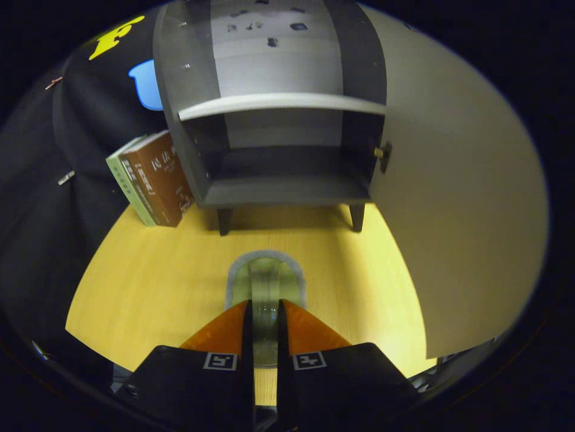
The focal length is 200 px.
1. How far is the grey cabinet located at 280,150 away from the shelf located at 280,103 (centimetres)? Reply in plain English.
Close to 26 centimetres.
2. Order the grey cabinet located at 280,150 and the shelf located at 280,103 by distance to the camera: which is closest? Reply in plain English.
The shelf is nearer the lens.
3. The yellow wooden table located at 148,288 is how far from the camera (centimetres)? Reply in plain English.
About 32 centimetres.
